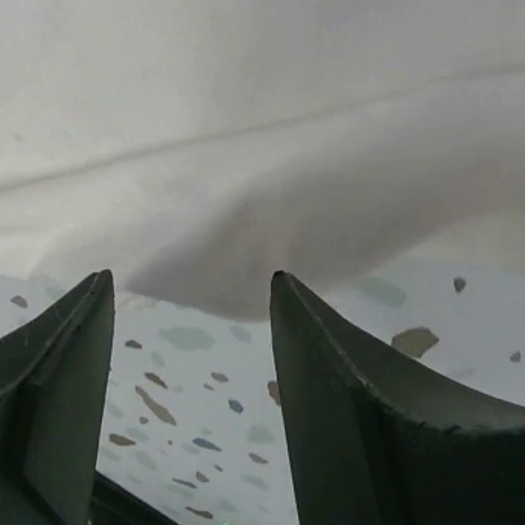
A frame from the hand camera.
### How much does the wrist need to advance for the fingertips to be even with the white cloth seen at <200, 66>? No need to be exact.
0.06 m

